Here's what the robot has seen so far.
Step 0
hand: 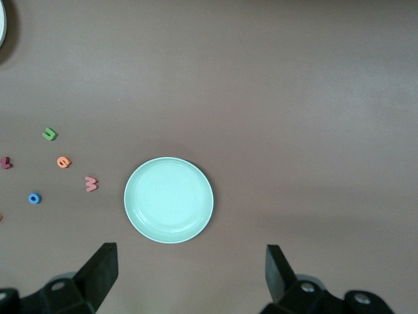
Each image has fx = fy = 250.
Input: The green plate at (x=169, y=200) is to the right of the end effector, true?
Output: no
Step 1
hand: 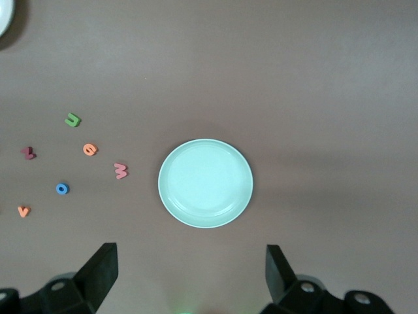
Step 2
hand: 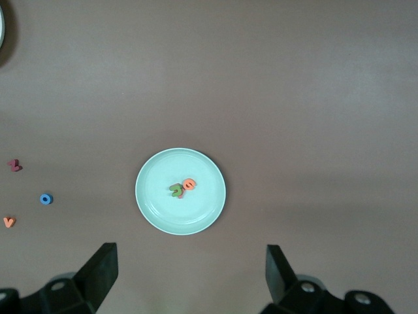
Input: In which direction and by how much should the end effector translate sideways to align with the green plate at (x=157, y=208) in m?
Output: 0.107 m to the left
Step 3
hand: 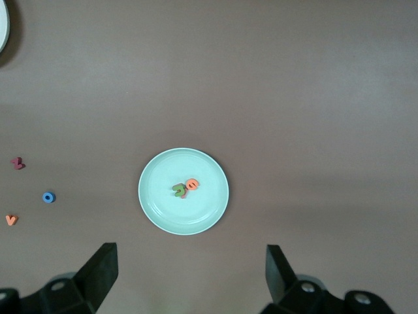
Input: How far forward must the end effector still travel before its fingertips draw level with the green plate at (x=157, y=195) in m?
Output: approximately 0.409 m
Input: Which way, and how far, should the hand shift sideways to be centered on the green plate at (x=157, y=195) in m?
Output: 0.106 m to the left
